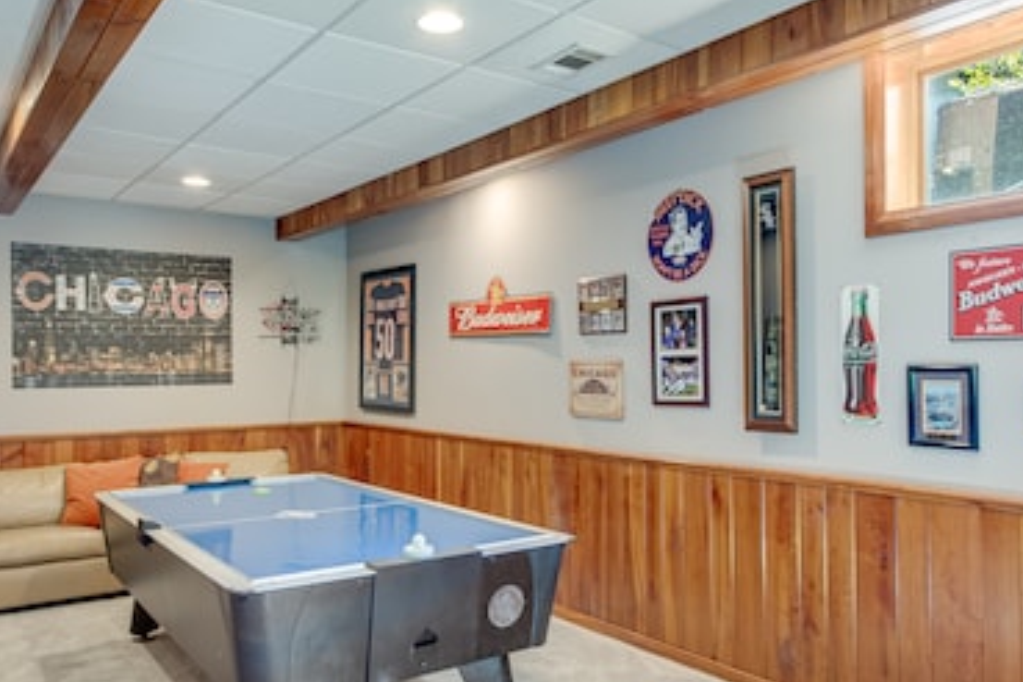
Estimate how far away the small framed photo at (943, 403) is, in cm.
311.3
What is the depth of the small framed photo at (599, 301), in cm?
462.9
